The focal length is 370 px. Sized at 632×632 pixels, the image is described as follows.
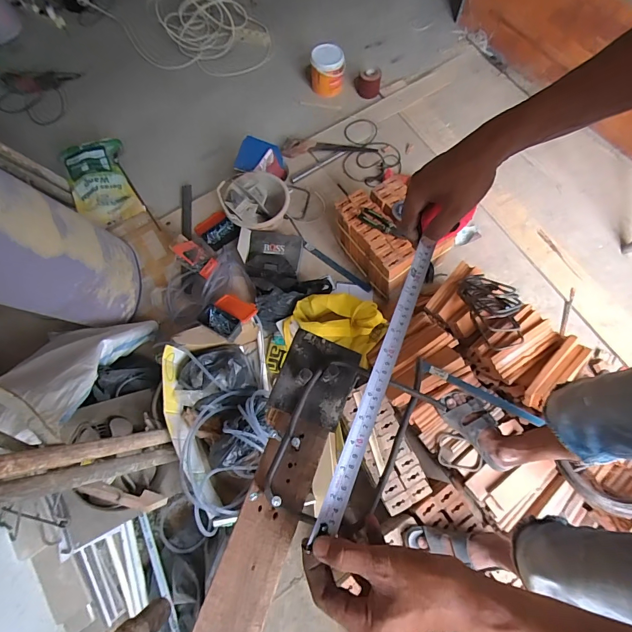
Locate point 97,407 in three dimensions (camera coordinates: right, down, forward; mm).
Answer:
(-661, 277, 1126)

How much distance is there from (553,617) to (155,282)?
1.512 m

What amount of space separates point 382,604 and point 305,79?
210.4cm

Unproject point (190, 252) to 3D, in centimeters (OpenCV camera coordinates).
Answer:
(-46.8, -23.8, 138.5)

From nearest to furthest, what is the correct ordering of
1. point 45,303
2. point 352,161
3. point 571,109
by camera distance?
point 571,109
point 45,303
point 352,161

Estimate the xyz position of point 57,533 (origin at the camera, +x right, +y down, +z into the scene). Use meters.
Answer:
(-0.702, 0.589, 1.010)

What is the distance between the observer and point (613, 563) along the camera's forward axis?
480 millimetres

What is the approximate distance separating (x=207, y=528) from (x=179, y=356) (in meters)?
0.507

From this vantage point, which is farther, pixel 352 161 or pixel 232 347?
pixel 352 161

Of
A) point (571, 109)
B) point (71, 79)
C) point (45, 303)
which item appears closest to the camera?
point (571, 109)

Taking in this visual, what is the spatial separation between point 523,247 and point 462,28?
1270 millimetres

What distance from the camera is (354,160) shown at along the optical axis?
169.6 centimetres

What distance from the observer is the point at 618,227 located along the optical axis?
1589 mm

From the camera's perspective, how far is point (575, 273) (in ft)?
4.857

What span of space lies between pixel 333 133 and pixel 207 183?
2.227 ft

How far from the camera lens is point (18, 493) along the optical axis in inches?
26.44

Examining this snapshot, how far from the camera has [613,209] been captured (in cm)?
158.6

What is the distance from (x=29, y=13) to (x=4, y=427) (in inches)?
86.85

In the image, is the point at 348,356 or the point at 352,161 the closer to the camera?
the point at 348,356

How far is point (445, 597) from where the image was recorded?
0.272m

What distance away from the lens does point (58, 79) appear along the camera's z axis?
1.856m

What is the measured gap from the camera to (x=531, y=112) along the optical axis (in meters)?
0.352

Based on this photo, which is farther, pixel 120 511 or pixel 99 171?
pixel 99 171
